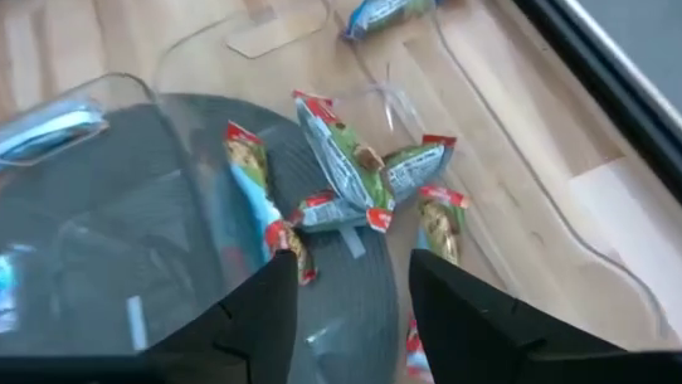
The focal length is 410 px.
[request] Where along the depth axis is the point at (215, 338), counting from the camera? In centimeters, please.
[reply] 6.0
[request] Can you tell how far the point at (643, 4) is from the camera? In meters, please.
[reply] 1.328
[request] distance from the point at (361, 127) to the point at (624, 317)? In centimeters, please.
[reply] 21.6
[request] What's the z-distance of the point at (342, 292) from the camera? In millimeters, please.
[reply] 283
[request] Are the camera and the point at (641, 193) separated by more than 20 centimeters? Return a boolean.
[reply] True
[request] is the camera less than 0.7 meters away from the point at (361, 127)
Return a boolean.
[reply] True
